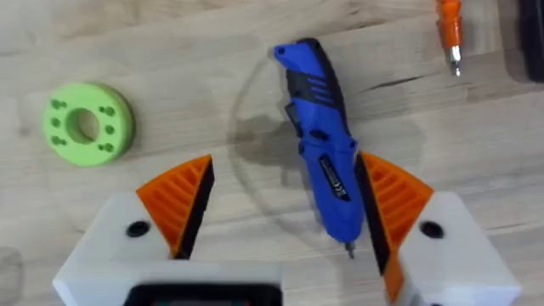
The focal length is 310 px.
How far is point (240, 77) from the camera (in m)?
0.32
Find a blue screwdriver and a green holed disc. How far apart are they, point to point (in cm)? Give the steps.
Blue screwdriver: pixel (316, 107), depth ≈ 28.5 cm
Green holed disc: pixel (80, 97), depth ≈ 31.4 cm
Difference in the image plane ≈ 23.6 cm
Depth difference = 31.4 - 28.5 = 2.9 cm
Total distance = √(difference in the image plane² + depth difference²) = √(23.6² + 2.9²) = 23.8 cm
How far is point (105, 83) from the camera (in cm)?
33.0
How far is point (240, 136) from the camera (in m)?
0.33
